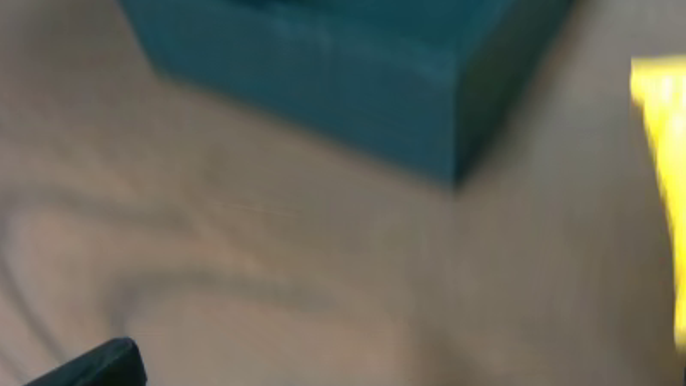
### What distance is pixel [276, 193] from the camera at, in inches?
It's about 11.2in away.

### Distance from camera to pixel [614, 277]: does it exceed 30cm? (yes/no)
no

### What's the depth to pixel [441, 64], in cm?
About 20.8cm.

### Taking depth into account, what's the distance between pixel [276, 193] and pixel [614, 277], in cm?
approx 16.3cm

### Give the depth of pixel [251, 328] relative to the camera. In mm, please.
The depth is 240mm.

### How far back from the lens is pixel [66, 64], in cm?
37.3cm.

